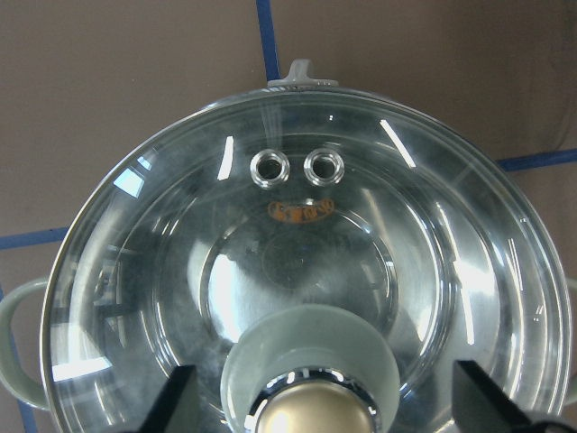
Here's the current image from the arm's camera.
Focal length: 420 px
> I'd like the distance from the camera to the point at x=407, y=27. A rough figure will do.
~300 mm
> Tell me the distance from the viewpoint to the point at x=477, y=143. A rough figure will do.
~312 mm
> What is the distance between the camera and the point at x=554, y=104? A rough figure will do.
~309 mm
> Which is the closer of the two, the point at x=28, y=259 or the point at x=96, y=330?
the point at x=96, y=330
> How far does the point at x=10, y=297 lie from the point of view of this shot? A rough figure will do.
~209 mm
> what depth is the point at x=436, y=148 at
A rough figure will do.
~186 mm
